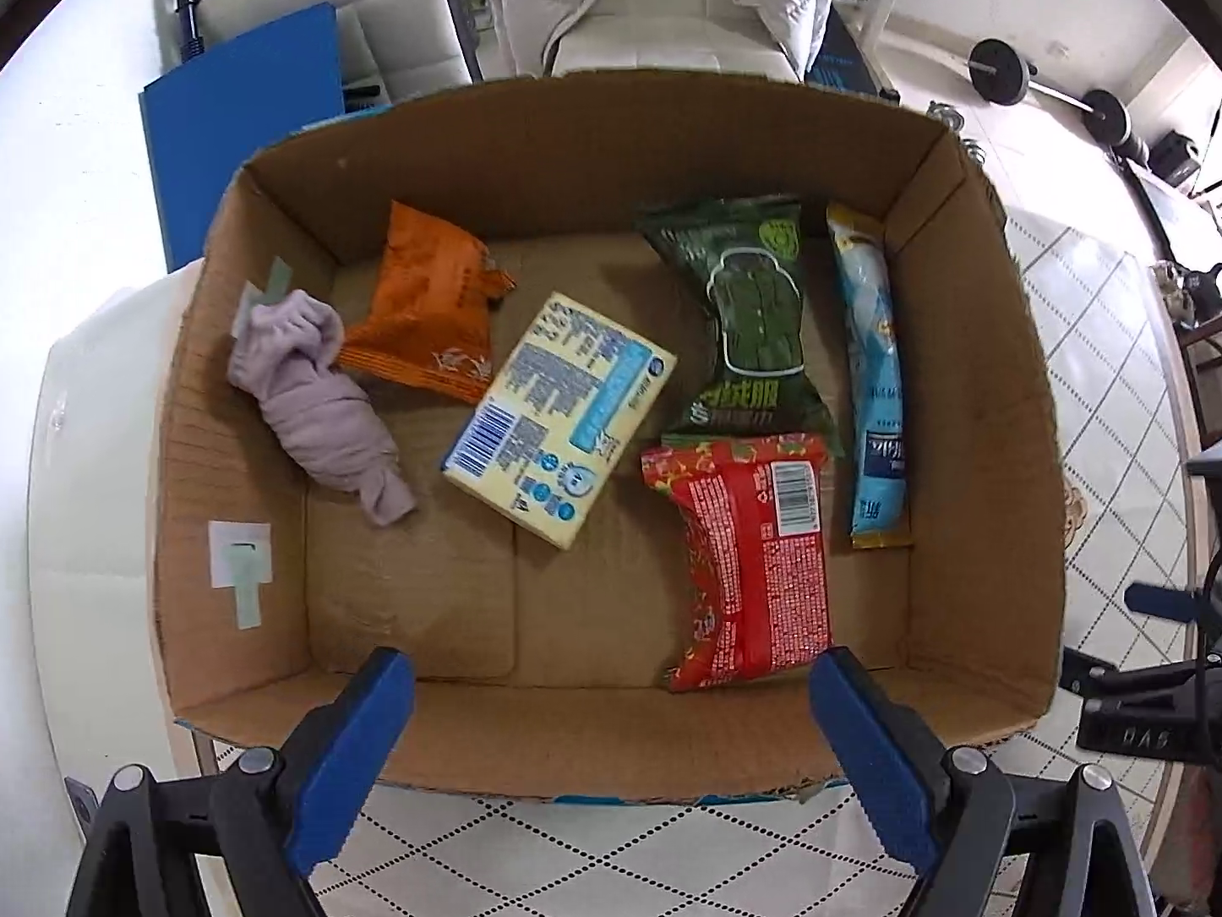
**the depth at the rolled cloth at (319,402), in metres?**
The rolled cloth at (319,402) sits about 0.198m away.

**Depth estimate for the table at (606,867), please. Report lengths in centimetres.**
It's roughly 23.3cm from the lens.

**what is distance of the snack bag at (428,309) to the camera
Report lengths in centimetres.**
Close to 20.3cm.

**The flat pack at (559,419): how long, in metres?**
About 0.094m, I think.

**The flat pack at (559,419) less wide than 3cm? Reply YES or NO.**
NO

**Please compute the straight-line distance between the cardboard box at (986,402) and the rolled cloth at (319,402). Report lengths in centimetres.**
I'd say 28.7cm.

